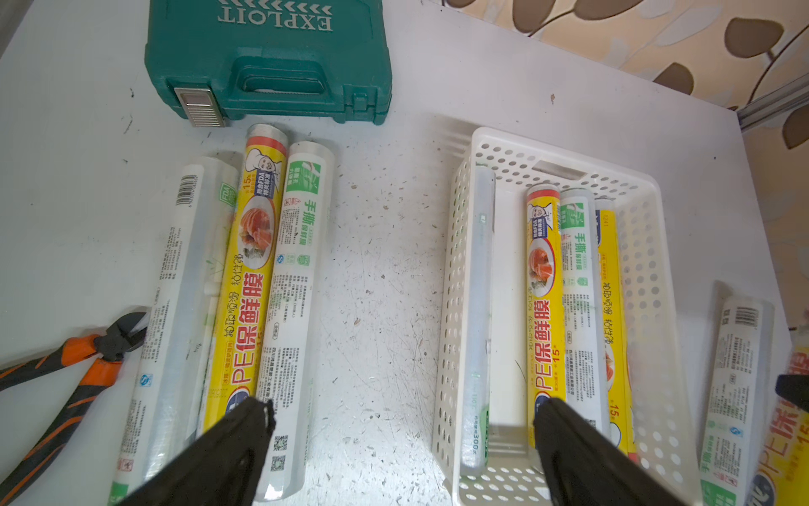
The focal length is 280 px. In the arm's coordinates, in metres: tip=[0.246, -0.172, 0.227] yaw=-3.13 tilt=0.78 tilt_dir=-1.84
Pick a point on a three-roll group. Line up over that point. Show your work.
Three-roll group: at (258, 281)
Spot straight below the gripper: (348, 361)
Error right in the image ~ -0.089 m
Error up in the image ~ 0.071 m
Image right, in the arm's axes = (cos(yaw), sin(yaw)) = (cos(-3.13), sin(-3.13)) = (-1.000, -0.012)
Image up, in the arm's axes = (-sin(yaw), cos(yaw)) = (0.012, -1.000)
Move = error right * image right + error up * image up = -0.089 * (-1.000, -0.012) + 0.071 * (0.012, -1.000) = (0.090, -0.070) m
Target = tip + move = (0.246, -0.172) + (0.090, -0.070) = (0.336, -0.242) m
Distance to move = sqrt(0.090**2 + (-0.070)**2) = 0.114 m
Lined up to begin with (within 0.02 m)? 0.114 >= 0.02, so no
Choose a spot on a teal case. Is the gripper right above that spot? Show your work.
Teal case: at (268, 57)
Spot straight below the gripper: (348, 361)
Error right in the image ~ -0.104 m
Error up in the image ~ 0.292 m
Image right, in the arm's axes = (cos(yaw), sin(yaw)) = (cos(-3.13), sin(-3.13)) = (-1.000, -0.012)
Image up, in the arm's axes = (-sin(yaw), cos(yaw)) = (0.012, -1.000)
Move = error right * image right + error up * image up = -0.104 * (-1.000, -0.012) + 0.292 * (0.012, -1.000) = (0.108, -0.291) m
Target = tip + move = (0.246, -0.172) + (0.108, -0.291) = (0.354, -0.463) m
Distance to move = sqrt(0.108**2 + (-0.291)**2) = 0.310 m
Lined up (within 0.02 m)? 0.310 >= 0.02, so no
